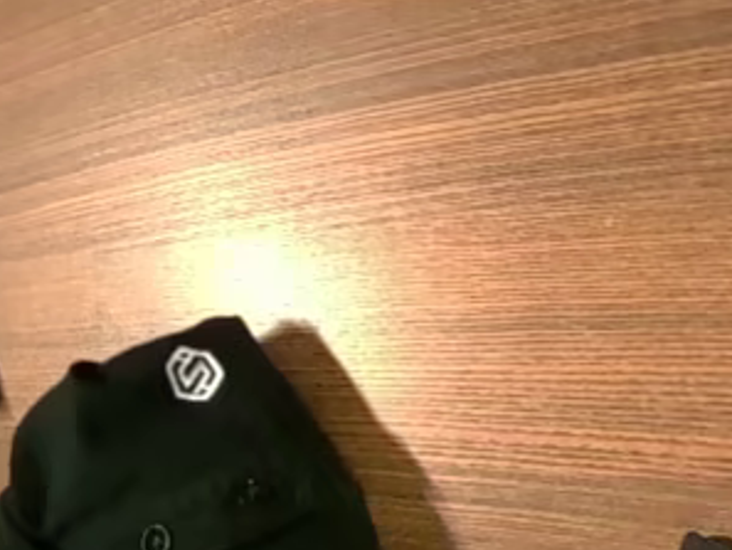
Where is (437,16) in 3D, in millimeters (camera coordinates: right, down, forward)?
(30, -110, 343)

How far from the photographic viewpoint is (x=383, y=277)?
0.343 meters

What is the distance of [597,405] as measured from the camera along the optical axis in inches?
11.86

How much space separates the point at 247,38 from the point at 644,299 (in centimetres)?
21.9

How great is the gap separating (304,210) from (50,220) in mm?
164

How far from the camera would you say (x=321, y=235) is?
1.175 feet

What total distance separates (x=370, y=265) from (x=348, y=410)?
0.207 feet

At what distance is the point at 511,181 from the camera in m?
0.323

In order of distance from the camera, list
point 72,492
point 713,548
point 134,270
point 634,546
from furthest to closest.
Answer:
1. point 134,270
2. point 634,546
3. point 72,492
4. point 713,548

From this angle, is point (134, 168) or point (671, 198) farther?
point (134, 168)

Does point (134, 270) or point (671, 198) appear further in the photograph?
point (134, 270)

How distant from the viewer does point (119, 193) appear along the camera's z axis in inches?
16.27

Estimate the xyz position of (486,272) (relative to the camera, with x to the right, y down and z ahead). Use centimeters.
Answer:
(4.7, -0.1, 32.4)

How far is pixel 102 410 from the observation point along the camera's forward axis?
25.3 cm

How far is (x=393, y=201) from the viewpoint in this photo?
1.130 feet

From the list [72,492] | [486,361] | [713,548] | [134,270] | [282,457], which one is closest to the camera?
[713,548]

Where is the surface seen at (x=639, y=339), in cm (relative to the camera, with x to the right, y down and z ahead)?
(9.8, 2.3, 29.7)

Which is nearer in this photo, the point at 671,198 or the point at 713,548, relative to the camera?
the point at 713,548

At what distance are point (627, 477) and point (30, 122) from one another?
363 millimetres

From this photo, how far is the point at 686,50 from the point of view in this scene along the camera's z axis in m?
0.299

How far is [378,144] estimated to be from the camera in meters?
0.350

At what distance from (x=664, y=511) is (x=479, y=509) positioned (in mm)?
67

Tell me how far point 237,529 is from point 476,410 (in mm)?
115
